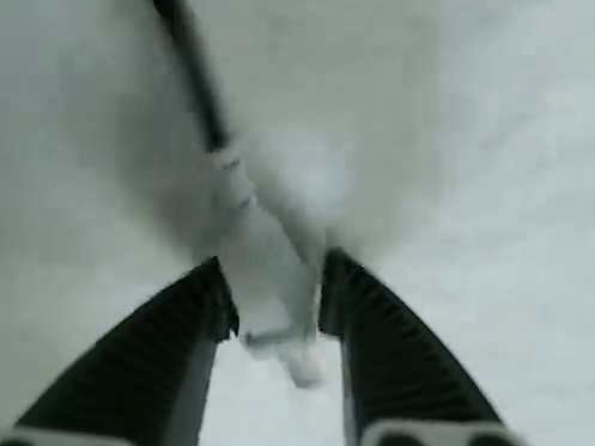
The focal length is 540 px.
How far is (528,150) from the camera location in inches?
4.54

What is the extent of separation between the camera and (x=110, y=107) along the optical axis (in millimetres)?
106

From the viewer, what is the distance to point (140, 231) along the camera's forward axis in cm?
11.9

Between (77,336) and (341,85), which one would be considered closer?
(341,85)

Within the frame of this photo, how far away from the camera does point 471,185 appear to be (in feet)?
0.39

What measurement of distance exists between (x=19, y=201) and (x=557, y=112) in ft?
0.37

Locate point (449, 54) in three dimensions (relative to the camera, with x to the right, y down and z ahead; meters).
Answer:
(0.029, -0.032, 0.105)

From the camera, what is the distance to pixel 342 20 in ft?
0.33

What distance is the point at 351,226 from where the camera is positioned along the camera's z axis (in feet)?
0.40

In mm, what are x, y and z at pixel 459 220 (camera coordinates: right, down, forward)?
(35, -1, 122)

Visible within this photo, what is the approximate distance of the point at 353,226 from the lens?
0.12m

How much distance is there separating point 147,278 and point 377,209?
55mm

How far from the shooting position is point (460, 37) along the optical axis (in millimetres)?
104

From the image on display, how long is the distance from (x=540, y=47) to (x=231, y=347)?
95 mm
